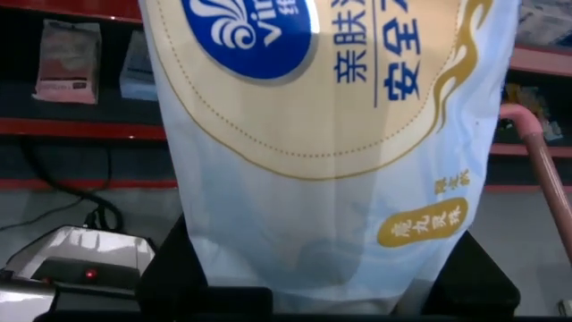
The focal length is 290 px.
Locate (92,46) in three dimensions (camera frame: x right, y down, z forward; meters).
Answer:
(-0.474, -0.278, 0.680)

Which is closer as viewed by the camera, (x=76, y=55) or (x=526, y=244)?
(x=76, y=55)

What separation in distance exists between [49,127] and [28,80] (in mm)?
117

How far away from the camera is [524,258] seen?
1.433 m

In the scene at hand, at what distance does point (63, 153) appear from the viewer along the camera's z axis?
3.305ft

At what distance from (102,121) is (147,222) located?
0.533 metres

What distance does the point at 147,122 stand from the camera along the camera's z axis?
693mm

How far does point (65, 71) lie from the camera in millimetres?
633

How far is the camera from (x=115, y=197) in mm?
1079

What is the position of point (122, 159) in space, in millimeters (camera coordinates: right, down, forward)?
(-606, -10, 1037)

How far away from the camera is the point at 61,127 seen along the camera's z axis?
668 millimetres

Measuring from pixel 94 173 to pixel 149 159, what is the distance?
0.194 metres

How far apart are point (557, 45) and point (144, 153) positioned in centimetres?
117.7

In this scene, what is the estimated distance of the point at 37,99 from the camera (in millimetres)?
643

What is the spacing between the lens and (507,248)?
4.679ft

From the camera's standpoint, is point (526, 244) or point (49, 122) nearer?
point (49, 122)

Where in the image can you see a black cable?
(107, 213)
